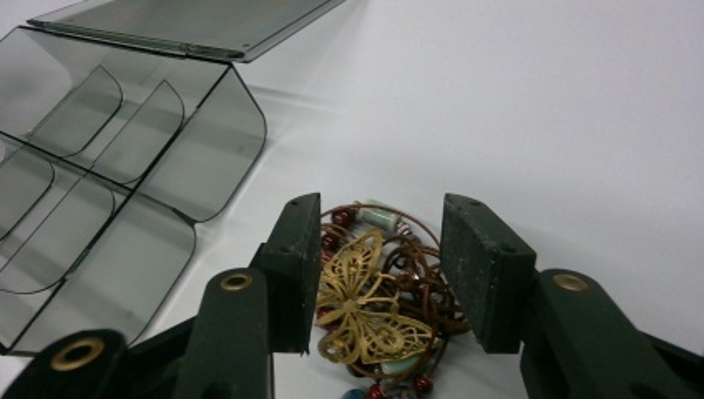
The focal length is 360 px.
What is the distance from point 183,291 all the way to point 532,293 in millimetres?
139

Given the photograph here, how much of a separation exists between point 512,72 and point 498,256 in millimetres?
132

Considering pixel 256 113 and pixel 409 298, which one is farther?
pixel 256 113

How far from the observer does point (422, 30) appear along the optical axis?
19.5 cm

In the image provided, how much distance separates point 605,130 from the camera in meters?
0.14

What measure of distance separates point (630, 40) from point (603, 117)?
0.149 feet

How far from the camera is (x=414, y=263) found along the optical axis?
0.12m

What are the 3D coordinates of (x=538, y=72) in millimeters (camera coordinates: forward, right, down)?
(162, 85, -57)

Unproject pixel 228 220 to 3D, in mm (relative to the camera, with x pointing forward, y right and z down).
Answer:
(166, -57, 10)

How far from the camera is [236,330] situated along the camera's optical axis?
0.185 ft

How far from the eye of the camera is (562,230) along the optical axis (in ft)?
0.41

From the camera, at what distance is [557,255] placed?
0.403 ft

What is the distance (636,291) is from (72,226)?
247 millimetres

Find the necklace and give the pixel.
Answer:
(374, 291)

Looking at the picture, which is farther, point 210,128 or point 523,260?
point 210,128

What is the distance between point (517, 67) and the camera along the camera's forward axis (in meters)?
0.17

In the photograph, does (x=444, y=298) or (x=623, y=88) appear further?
(x=623, y=88)

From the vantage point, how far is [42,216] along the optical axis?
197mm
